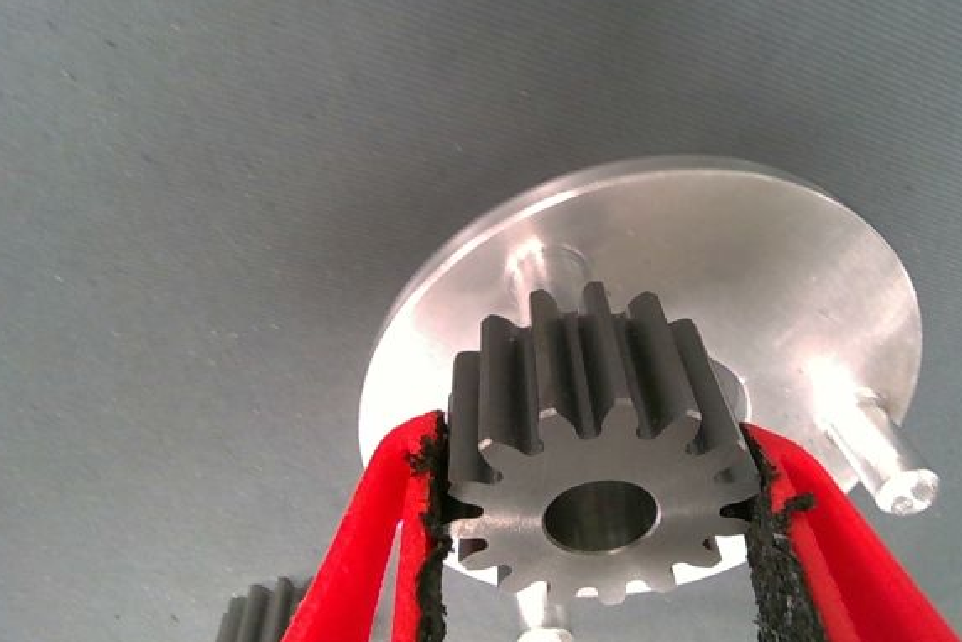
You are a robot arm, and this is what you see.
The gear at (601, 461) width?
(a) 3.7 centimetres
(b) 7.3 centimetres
(a) 3.7 centimetres
